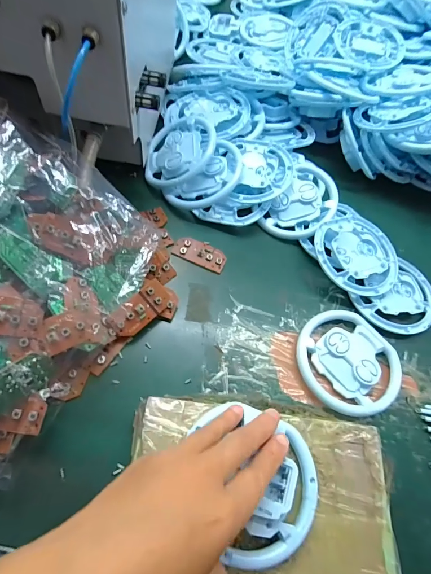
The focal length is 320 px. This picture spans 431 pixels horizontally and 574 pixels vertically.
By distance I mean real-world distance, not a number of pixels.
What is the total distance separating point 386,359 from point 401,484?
0.370 feet

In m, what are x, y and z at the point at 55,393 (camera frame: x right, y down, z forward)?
(-0.123, 0.081, 0.247)

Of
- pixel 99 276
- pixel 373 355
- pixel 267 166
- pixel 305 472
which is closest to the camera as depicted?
pixel 305 472

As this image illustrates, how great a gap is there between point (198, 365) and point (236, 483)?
5.15 inches

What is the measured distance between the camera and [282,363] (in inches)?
12.75

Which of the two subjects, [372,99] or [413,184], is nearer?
[372,99]

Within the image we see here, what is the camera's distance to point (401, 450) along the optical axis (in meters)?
0.300

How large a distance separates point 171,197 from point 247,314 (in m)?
0.171

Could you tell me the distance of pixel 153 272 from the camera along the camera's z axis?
33.2 cm

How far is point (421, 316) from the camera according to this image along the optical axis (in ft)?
1.201

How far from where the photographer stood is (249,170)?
408mm

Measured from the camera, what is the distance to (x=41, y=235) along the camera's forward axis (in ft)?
0.894

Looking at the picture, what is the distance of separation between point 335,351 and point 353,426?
2.82 inches

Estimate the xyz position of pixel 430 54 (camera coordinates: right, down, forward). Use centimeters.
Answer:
(32.2, -34.7, 48.7)

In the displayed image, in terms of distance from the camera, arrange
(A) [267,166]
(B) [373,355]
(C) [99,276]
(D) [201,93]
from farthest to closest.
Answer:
(D) [201,93]
(A) [267,166]
(B) [373,355]
(C) [99,276]

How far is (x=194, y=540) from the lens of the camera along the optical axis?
15.5 centimetres

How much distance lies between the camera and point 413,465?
296mm

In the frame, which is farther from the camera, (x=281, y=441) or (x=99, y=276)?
(x=99, y=276)

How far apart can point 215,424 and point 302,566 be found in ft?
0.380

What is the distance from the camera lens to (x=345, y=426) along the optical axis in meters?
0.281

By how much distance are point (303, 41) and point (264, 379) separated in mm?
570

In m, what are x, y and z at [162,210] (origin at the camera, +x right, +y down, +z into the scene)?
(-0.064, -0.093, 0.391)

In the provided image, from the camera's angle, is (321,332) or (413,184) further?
(413,184)
